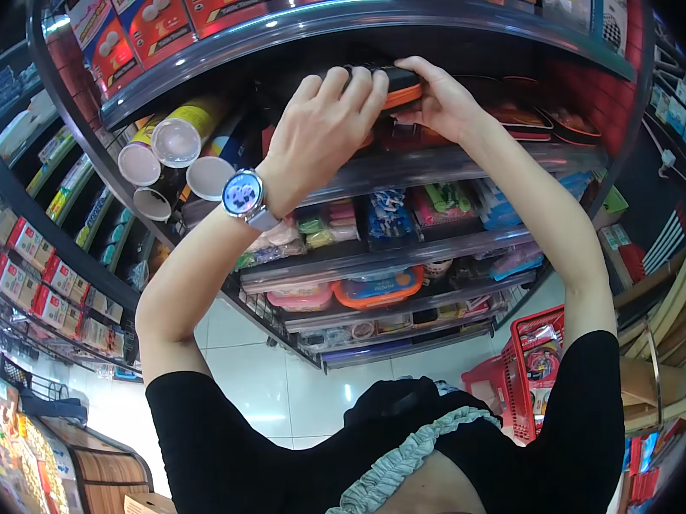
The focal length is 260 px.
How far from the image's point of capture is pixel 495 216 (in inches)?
20.14

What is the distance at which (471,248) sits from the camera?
23.65 inches

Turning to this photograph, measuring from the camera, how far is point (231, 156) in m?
0.290

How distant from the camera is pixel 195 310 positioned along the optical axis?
221 millimetres

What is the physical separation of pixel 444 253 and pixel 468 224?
0.331 ft

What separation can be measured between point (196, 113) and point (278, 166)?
145 mm

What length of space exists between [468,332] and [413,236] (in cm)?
95.0

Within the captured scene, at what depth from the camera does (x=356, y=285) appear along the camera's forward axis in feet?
2.359

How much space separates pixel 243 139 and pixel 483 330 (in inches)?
55.49

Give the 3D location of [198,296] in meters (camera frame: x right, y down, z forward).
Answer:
(-0.134, 0.037, 0.219)

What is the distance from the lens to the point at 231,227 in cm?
21.9

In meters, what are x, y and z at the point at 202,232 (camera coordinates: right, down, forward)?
(-0.130, -0.023, 0.219)

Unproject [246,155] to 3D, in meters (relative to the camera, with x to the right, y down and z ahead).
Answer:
(-0.127, -0.134, 0.315)

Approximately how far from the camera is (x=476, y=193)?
0.557m

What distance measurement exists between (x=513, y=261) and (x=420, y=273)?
0.314 meters

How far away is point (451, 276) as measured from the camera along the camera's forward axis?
77.0cm

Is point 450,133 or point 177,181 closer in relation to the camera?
point 450,133

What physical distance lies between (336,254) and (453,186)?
1.058 ft

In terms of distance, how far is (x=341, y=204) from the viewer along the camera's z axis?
24.28 inches
